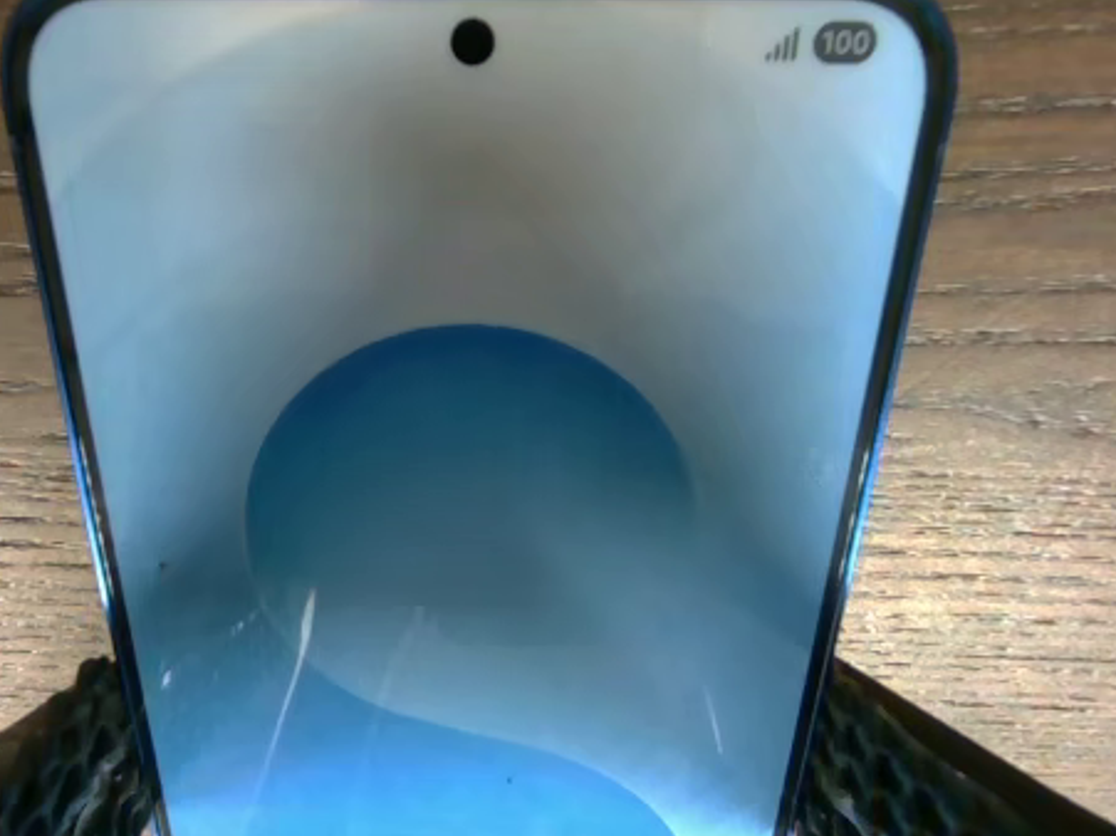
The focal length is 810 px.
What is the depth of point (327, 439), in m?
0.07
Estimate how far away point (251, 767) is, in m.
0.09
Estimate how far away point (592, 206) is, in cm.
6.5
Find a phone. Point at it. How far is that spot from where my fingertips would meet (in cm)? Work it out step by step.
Where the fingertips would meet: pixel (471, 704), depth ≈ 9.5 cm
Phone: pixel (473, 228), depth ≈ 6.6 cm
Forward = object depth - fingertip depth = 6.6 - 9.5 = -2.9 cm
Right of the fingertips ≈ 0.1 cm
Down from the fingertips ≈ -4.9 cm
Straight-line distance = √(forward² + right² + down²) = √((-2.9)² + 0.1² + (-4.9)²) = 5.7 cm
